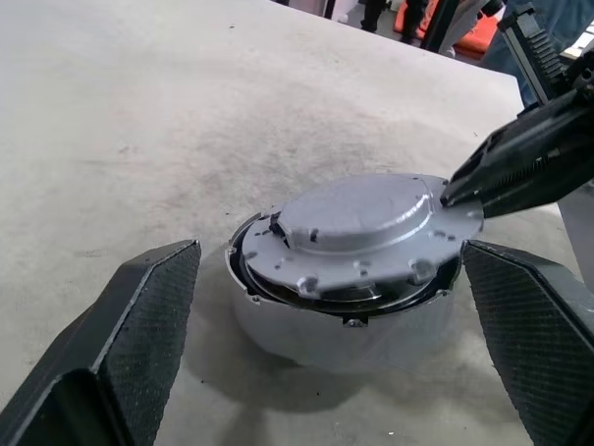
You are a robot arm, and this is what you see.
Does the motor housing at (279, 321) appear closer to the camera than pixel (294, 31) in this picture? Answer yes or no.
Yes.

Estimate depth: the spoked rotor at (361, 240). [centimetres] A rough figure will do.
13 centimetres, roughly.

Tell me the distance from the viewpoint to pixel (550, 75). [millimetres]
It's about 161 millimetres away.

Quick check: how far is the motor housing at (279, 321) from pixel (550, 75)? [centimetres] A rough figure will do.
I'd say 15 centimetres.

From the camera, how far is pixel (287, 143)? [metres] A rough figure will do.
It's 0.27 metres away.

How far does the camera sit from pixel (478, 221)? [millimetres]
It's about 135 millimetres away.

